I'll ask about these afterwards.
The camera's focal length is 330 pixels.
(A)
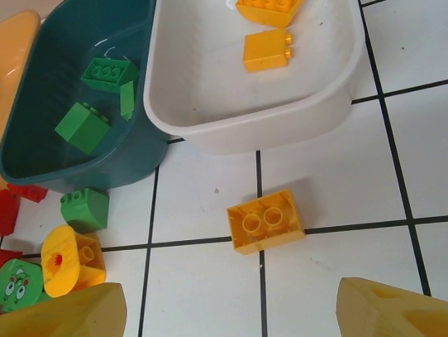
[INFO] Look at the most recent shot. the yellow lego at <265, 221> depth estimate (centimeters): 22.4
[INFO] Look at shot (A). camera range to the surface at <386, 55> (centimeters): 26.5
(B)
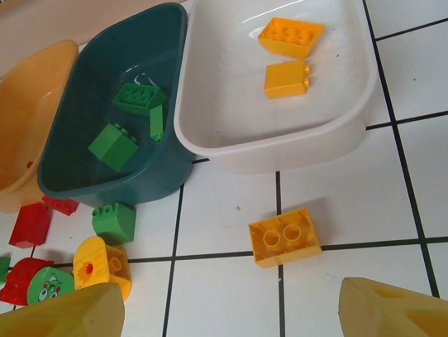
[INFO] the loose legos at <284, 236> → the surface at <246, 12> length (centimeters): 28.2
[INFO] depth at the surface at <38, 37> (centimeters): 58.1
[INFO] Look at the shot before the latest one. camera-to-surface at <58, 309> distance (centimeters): 7.2
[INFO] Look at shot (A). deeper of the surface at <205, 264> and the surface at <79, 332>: surface at <205, 264>
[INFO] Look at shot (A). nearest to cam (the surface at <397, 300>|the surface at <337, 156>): surface at <397, 300>
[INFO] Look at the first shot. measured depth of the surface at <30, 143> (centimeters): 33.6
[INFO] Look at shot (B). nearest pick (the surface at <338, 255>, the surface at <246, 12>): surface at <338, 255>
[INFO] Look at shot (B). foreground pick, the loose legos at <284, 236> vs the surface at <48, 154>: loose legos at <284, 236>
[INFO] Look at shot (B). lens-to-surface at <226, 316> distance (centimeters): 25.1
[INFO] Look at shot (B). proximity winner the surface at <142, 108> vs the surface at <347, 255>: surface at <347, 255>
